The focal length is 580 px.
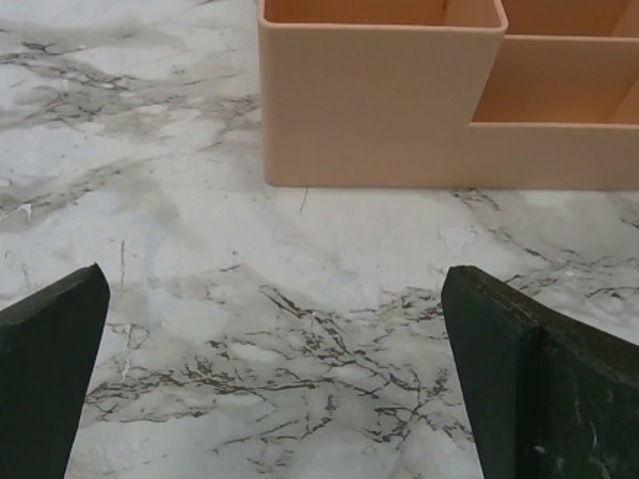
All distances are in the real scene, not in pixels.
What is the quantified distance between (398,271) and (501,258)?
0.149 feet

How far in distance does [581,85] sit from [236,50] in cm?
17.3

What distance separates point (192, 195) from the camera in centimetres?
25.3

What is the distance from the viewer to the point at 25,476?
0.342ft

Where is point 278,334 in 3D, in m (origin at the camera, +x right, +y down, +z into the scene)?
(-0.016, 0.036, 0.221)

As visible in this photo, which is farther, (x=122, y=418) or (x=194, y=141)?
(x=194, y=141)

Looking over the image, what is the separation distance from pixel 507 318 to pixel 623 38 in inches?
6.99

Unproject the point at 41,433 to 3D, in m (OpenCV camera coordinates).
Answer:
(-0.054, 0.037, 0.111)

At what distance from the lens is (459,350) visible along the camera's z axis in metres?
0.140

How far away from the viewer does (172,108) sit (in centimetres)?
27.9

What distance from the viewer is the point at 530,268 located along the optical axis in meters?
0.244

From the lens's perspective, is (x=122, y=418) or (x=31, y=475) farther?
(x=122, y=418)

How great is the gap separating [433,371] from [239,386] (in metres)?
0.072

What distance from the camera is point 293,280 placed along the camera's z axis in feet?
0.767

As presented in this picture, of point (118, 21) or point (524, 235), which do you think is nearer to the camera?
point (524, 235)

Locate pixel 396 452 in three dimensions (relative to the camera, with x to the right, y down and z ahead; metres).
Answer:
(0.026, 0.073, 0.202)

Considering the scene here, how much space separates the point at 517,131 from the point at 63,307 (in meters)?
0.184

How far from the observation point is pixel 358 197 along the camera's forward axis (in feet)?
0.846

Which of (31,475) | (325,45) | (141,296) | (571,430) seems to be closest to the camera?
(571,430)

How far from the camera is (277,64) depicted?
7.77 inches

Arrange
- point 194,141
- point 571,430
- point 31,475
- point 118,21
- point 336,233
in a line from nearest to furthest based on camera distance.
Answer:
1. point 571,430
2. point 31,475
3. point 336,233
4. point 194,141
5. point 118,21

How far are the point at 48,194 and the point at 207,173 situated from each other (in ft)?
0.231

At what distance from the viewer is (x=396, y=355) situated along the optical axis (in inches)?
8.66
